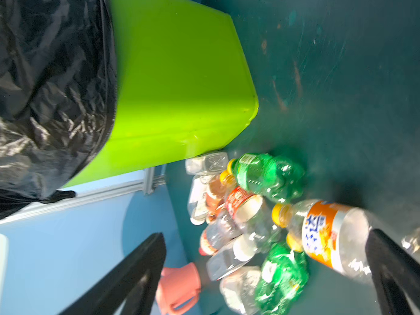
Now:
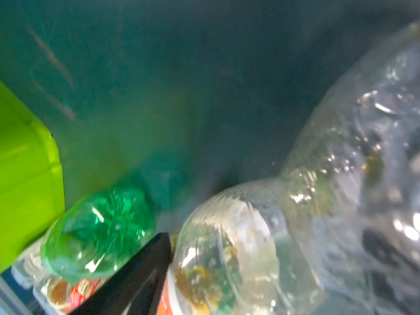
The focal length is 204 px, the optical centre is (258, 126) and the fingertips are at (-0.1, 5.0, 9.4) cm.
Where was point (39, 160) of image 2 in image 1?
[246, 117]
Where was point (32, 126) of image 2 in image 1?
[254, 99]
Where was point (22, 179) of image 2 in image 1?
[237, 123]
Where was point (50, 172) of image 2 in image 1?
[244, 124]
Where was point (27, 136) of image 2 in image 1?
[251, 104]
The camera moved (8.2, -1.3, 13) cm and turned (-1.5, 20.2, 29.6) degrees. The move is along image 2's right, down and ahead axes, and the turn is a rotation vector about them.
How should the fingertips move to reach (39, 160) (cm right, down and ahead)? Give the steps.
Same point in image 1: (246, 117)
Lens distortion: small
Without the rotation = (246, 117) rotated by (1.5, -20.2, -29.6) degrees = (168, 138)
Shift in x = 168 - 39 = 129 px
Pixels from centre = 168 - 258 = -90 px
Depth = (focal length · move right - pixels from centre · move ahead) / shift = (204 · 8.2 - (-90) · 13) / 129 = (1672.8 - (-1170)) / 129 = 2842.8 / 129 = 22.0 cm
Right of the camera ≈ -23.7 cm
Down from the camera ≈ 3.5 cm
Offset = (right, down, depth) - fingertips = (-23.7, 3.5, 22.0) - (-0.1, 5.0, 9.4) = (-23.6, -1.5, 12.6) cm
Between the fingers? no
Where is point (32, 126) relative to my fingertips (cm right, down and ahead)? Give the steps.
Same point in image 1: (254, 99)
Lens distortion: small
Without the rotation = (254, 99) rotated by (1.5, -20.2, -29.6) degrees = (166, 117)
Shift in x = 166 - 32 = 134 px
Pixels from centre = 166 - 258 = -92 px
Depth = (focal length · move right - pixels from centre · move ahead) / shift = (204 · 8.2 - (-92) · 13) / 134 = (1672.8 - (-1196)) / 134 = 2868.8 / 134 = 21.4 cm
Right of the camera = (x - centre x) · depth / focal length = (32 - 258) · 21.4 / 204 = -23.7 cm
Down from the camera = (y - centre y) · depth / focal length = (126 - 126) · 21.4 / 204 = 0.0 cm
Offset = (right, down, depth) - fingertips = (-23.7, 0.0, 21.4) - (-0.1, 5.0, 9.4) = (-23.6, -5.0, 12.0) cm
Between the fingers? no
